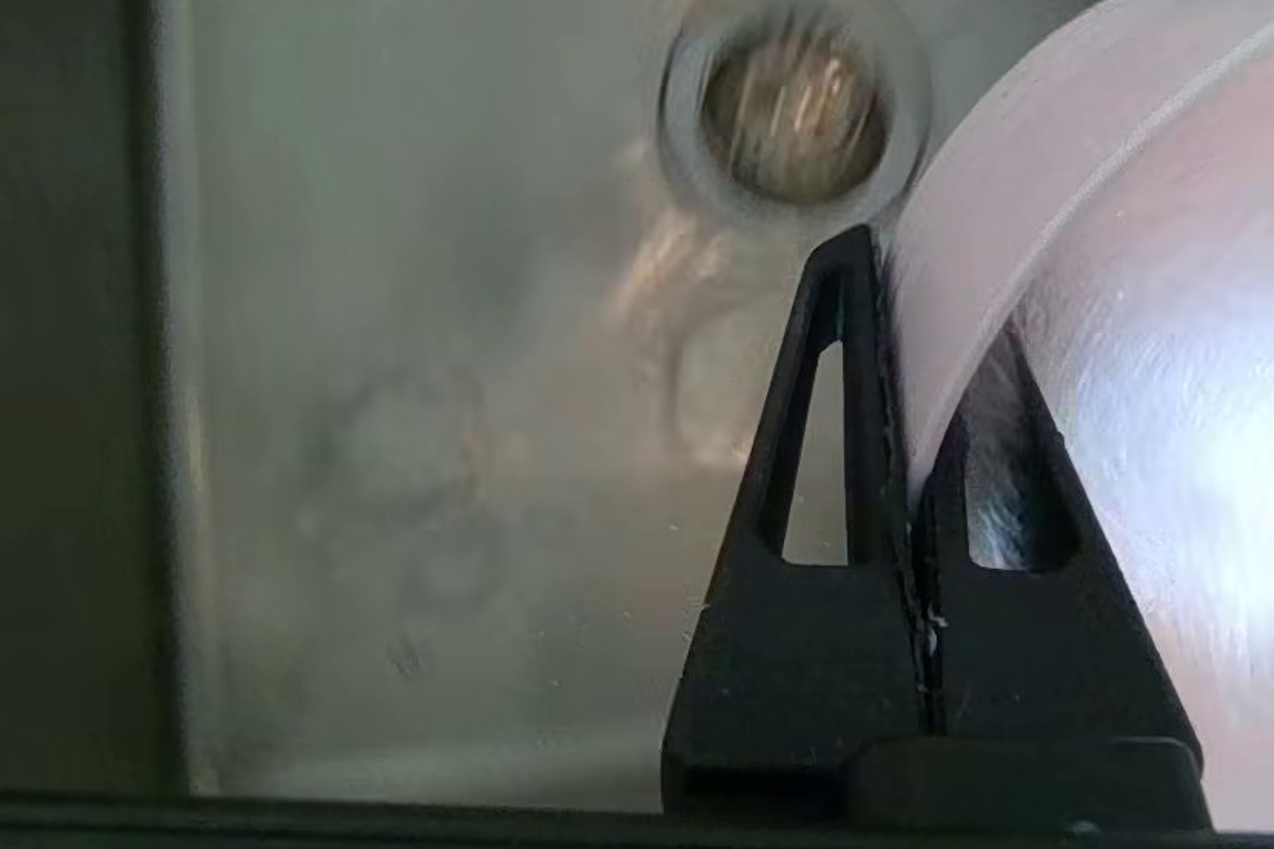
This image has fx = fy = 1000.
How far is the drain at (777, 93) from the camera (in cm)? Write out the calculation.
Physical size ≈ 12.2 cm
Edge pixels: (662, 87), (928, 102)
Apparent size = √((928 − 662)² + (102 − 87)²) = 266 px
Distance = focal length × physical size ÷ apparent size = 1000 × 12.2 ÷ 266 = 45.9 cm
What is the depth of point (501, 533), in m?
0.411
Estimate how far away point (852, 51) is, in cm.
44.8
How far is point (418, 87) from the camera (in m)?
0.401
